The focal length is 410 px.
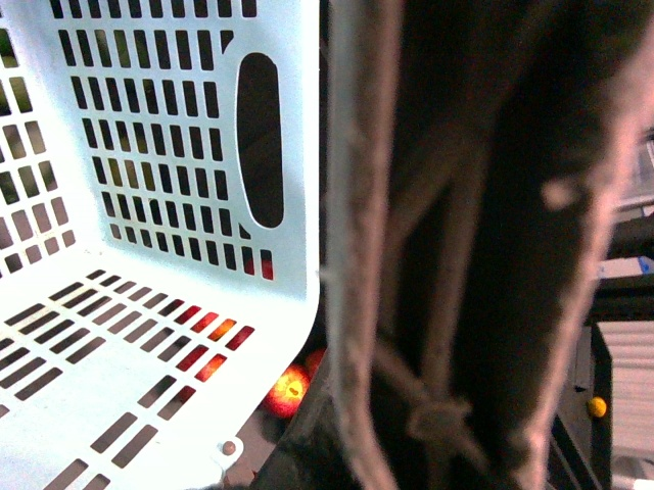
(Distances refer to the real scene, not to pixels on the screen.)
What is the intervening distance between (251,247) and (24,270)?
161 mm

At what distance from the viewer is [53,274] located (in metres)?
0.30

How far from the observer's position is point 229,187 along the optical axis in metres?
0.27

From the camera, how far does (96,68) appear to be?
0.26m

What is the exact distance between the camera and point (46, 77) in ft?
0.88

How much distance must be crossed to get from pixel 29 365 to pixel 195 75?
20.3cm

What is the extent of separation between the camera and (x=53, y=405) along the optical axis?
225 millimetres

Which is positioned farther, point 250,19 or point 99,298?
point 99,298

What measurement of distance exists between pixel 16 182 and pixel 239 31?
183 millimetres

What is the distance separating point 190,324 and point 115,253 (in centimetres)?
10.6

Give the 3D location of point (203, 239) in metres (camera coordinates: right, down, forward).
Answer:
(-0.089, -0.008, 0.296)

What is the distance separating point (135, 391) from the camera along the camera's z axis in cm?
23.3

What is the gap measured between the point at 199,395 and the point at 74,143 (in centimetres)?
20.5

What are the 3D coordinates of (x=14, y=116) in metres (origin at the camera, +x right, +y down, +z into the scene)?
(-0.200, -0.086, 0.260)

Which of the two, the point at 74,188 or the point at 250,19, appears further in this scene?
the point at 74,188

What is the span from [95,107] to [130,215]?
0.08m

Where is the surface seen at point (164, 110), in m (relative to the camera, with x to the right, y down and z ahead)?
(-0.104, -0.090, 0.259)

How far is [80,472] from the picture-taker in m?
0.20

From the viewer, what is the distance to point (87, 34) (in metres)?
0.25

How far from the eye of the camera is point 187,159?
0.886ft
